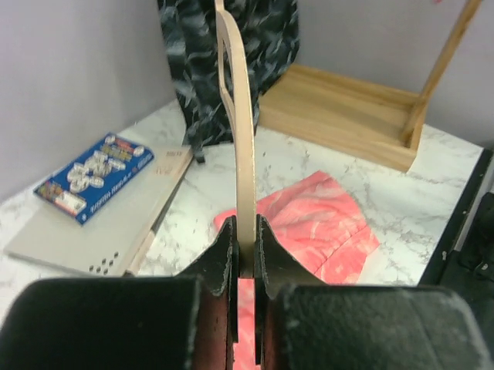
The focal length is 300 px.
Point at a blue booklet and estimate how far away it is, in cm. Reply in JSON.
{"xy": [79, 189], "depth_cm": 56.9}
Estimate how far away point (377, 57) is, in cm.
78.9
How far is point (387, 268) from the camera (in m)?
0.509
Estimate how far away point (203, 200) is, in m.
0.600
